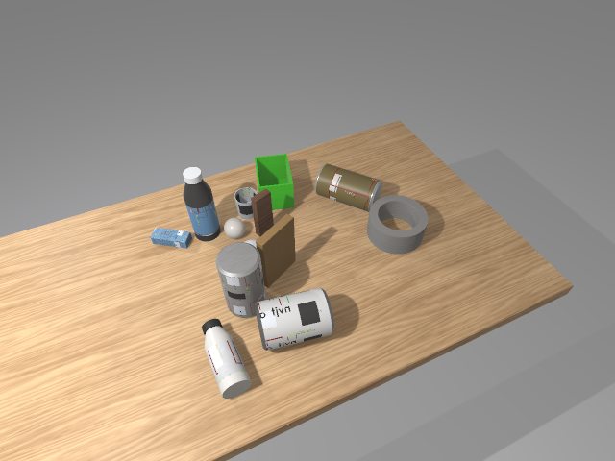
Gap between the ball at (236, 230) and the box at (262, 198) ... 1.8 cm
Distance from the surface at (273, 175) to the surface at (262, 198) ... 17.2 cm
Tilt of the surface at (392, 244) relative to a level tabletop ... 90 degrees
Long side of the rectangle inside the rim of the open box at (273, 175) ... 8.7 cm
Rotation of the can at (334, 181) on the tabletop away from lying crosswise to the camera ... 27 degrees
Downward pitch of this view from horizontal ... 49 degrees
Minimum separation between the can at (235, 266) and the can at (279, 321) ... 0.5 cm
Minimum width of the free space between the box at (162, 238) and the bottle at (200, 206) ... 0.7 cm
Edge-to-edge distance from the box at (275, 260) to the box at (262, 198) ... 7.4 cm
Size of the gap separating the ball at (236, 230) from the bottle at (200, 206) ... 1.1 cm
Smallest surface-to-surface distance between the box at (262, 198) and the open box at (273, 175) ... 3.7 cm
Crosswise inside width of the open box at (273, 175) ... 6.1 cm
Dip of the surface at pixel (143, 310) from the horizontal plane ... 0 degrees
